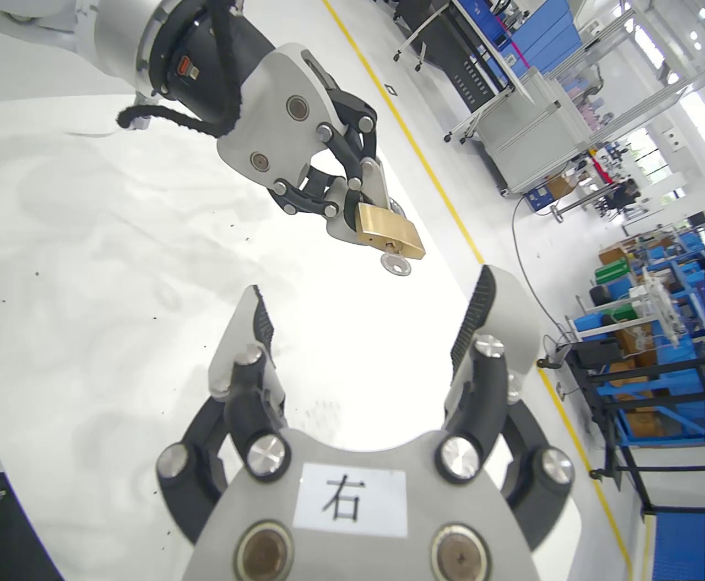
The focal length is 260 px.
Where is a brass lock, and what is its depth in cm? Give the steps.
Location: (385, 230)
Endpoints: (355, 221), (420, 240)
Size in the image = √((420 - 355)² + (240 - 221)²) = 68 px
True size ≈ 4.3 cm
Distance = focal length · true size / size in the image = 260 · 4.3 / 68 = 16.4 cm
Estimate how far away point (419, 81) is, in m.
3.030
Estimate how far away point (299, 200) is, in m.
0.170
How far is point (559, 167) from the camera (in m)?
2.886
